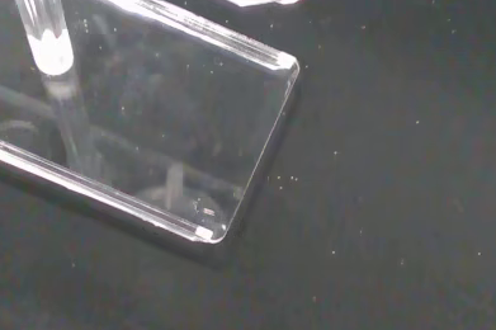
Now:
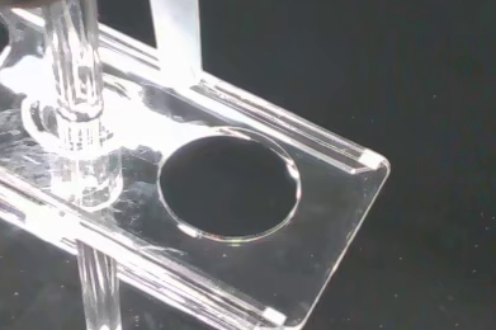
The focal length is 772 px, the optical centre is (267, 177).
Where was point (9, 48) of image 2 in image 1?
out of view
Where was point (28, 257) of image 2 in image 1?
out of view
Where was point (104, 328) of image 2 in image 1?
[47, 33]
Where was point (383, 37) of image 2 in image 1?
out of view
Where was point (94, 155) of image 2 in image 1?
out of view
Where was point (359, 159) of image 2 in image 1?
out of view
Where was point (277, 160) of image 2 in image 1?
out of view
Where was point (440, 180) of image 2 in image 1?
out of view
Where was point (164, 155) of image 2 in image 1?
out of view
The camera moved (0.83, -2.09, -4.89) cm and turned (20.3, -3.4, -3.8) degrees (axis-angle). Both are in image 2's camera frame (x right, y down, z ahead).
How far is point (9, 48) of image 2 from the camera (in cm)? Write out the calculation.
In image 1: out of view, so can't triangulate
Depth: about 26.9 cm
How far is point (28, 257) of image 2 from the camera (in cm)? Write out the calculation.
In image 1: out of view, so can't triangulate
Depth: about 42.4 cm
